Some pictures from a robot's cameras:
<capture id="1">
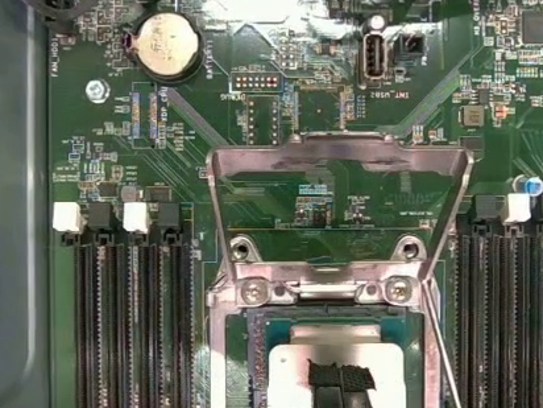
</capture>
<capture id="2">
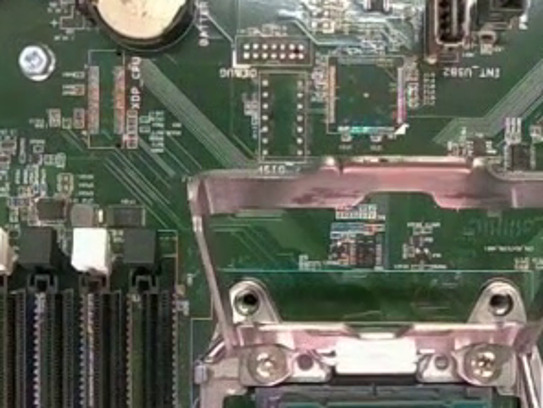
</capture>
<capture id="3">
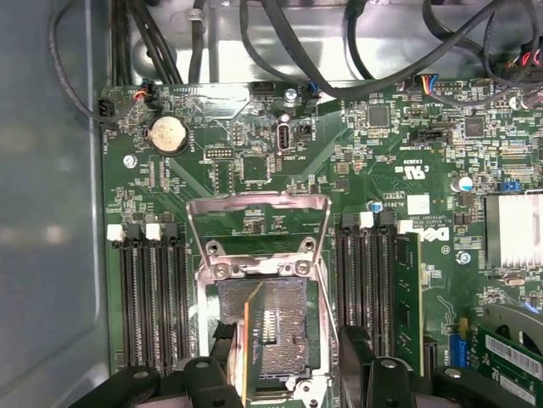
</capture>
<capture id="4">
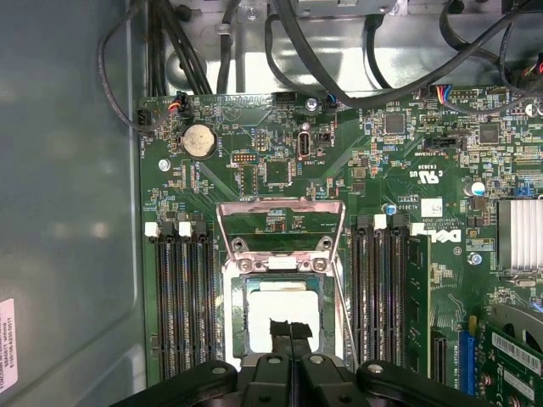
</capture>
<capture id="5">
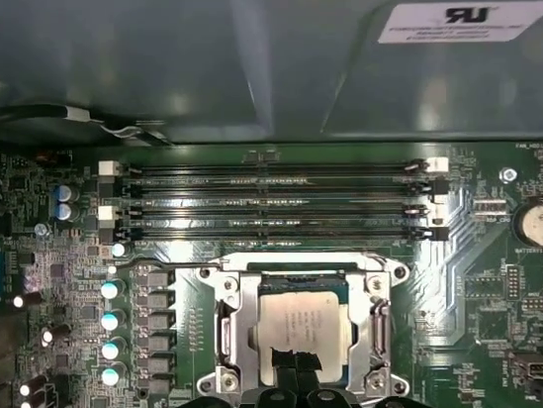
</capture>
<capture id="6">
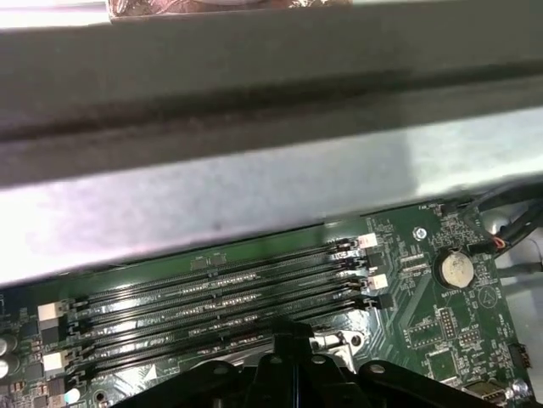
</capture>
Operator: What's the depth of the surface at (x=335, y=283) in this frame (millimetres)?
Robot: 179
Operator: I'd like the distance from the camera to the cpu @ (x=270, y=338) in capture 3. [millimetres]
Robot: 194
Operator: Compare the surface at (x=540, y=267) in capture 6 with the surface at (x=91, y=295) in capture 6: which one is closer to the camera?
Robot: surface at (x=91, y=295) in capture 6
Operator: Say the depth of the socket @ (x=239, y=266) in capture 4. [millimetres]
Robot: 213
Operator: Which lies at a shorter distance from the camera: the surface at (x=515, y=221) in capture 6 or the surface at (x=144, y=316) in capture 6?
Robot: surface at (x=144, y=316) in capture 6
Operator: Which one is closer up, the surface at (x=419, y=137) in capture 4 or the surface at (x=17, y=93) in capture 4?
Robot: surface at (x=17, y=93) in capture 4
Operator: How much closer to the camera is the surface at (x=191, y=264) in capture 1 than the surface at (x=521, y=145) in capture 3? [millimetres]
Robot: 28
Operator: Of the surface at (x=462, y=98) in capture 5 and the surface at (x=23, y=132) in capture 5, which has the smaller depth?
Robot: surface at (x=462, y=98) in capture 5
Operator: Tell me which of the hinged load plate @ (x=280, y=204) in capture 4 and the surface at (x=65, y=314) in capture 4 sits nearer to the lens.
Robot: surface at (x=65, y=314) in capture 4
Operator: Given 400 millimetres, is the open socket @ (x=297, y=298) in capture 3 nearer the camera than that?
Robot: yep
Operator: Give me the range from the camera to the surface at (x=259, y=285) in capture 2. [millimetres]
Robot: 163
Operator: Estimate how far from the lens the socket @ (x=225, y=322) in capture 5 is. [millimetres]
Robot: 187
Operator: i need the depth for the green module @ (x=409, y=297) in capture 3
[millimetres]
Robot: 178
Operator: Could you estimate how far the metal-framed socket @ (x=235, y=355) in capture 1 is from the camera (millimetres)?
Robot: 175
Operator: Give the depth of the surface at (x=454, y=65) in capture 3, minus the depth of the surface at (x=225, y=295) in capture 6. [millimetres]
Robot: 46
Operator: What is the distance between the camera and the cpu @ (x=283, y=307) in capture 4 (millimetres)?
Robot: 209
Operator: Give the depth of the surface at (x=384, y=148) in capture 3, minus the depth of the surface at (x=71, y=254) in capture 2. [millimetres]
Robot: 38
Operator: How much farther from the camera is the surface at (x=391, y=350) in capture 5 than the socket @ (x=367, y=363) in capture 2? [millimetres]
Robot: 31
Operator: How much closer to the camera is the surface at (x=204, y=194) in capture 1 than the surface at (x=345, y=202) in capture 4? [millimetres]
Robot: 39
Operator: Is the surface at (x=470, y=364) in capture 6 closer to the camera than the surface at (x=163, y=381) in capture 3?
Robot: nope
